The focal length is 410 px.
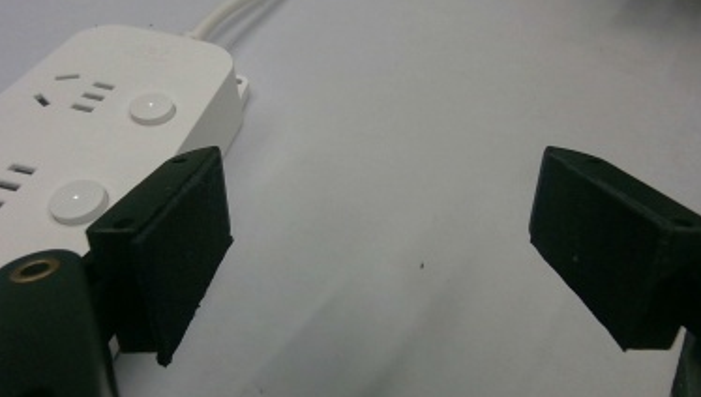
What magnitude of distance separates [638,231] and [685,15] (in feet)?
1.177

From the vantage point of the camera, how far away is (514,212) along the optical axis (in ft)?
0.562

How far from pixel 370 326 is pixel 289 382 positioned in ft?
0.100

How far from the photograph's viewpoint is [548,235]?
0.095 m

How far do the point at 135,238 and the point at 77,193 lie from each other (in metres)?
0.063

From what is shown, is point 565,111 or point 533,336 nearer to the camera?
point 533,336

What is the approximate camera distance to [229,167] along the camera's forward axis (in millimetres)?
171

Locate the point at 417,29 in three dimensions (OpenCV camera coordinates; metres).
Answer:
(0.043, -0.110, 0.261)

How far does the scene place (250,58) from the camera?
222 mm

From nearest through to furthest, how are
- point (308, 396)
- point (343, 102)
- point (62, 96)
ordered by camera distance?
point (308, 396)
point (62, 96)
point (343, 102)

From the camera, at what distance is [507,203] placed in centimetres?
17.4

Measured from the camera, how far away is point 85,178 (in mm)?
120

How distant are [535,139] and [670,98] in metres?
0.110

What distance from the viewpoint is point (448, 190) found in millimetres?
176

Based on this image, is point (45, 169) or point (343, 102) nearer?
point (45, 169)

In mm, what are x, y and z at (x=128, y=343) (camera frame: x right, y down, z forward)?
(-40, 26, 73)

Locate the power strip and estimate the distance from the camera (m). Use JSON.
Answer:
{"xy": [75, 124], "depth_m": 0.133}

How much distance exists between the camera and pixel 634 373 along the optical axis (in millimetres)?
133
